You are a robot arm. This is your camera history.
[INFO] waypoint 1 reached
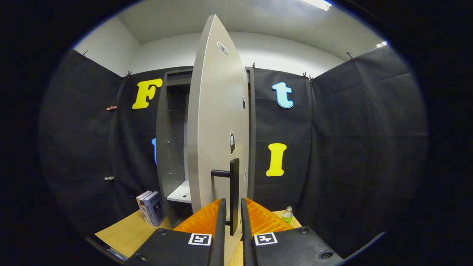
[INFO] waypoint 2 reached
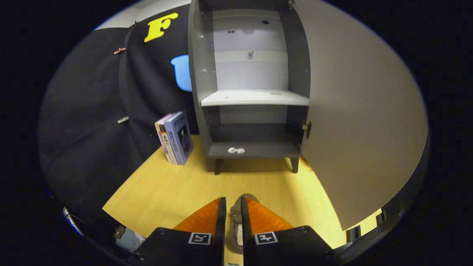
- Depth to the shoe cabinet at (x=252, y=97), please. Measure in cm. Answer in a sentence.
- The shoe cabinet at (x=252, y=97) has a depth from the camera of 40.4cm.
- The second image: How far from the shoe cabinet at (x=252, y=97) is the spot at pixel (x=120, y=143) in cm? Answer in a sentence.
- A straight line from the spot at pixel (x=120, y=143) to the shoe cabinet at (x=252, y=97) would be 102.9cm long.
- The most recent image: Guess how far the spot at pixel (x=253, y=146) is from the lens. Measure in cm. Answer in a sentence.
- From the lens, the spot at pixel (x=253, y=146) is about 50.0cm away.
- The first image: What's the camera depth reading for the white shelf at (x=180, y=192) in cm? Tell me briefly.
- The camera depth at the white shelf at (x=180, y=192) is 53.5cm.
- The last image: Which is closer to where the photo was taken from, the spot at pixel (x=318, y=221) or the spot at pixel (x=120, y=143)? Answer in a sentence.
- Looking at the spot at pixel (x=318, y=221) and the spot at pixel (x=120, y=143), the camera sits closer to the spot at pixel (x=318, y=221).
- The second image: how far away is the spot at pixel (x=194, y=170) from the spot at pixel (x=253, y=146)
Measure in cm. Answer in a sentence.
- As the crow flies, the spot at pixel (x=253, y=146) to the spot at pixel (x=194, y=170) is 28.4cm.
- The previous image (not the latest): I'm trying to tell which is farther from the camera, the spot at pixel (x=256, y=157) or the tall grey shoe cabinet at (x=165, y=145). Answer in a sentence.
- Of the spot at pixel (x=256, y=157) and the tall grey shoe cabinet at (x=165, y=145), the one with the larger depth is the spot at pixel (x=256, y=157).
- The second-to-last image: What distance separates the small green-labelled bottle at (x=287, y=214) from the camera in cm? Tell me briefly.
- The depth of the small green-labelled bottle at (x=287, y=214) is 58.7cm.
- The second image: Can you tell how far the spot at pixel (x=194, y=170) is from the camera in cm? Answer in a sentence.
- The distance between the lens and the spot at pixel (x=194, y=170) is 55.1cm.
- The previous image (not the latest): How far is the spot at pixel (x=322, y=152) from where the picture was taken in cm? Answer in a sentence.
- The spot at pixel (x=322, y=152) appears at a camera distance of 100.2cm.
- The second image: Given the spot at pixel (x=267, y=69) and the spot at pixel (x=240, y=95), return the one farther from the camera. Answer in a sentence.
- Comparing the spot at pixel (x=240, y=95) and the spot at pixel (x=267, y=69), the more distant object is the spot at pixel (x=267, y=69).
